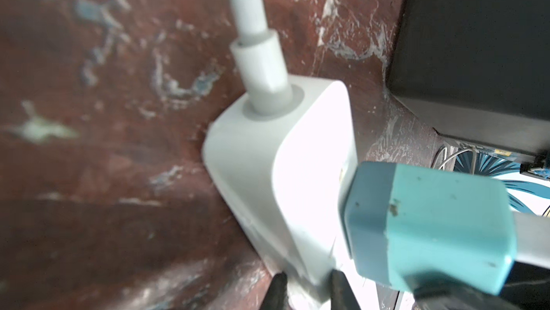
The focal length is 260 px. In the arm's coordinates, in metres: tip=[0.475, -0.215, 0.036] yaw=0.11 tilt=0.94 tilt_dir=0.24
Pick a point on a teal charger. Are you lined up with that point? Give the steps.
Teal charger: pixel (428, 221)
Spot straight below the gripper: (307, 282)
Error right in the image ≈ 0.013 m
Error up in the image ≈ 0.033 m
Image right, in the arm's axes = (cos(yaw), sin(yaw)) = (cos(0.11), sin(0.11)) = (0.994, 0.110)
Image up, in the arm's axes = (-sin(yaw), cos(yaw)) = (-0.110, 0.994)
Move = error right × image right + error up × image up = 0.013 × (0.994, 0.110) + 0.033 × (-0.110, 0.994) = (0.009, 0.034) m
Goal = tip + move = (0.475, -0.215) + (0.009, 0.034) = (0.484, -0.181) m
Length of the move = √(0.009² + 0.034²) = 0.035 m
Lined up (within 0.02 m)? 0.035 ≥ 0.02, so no
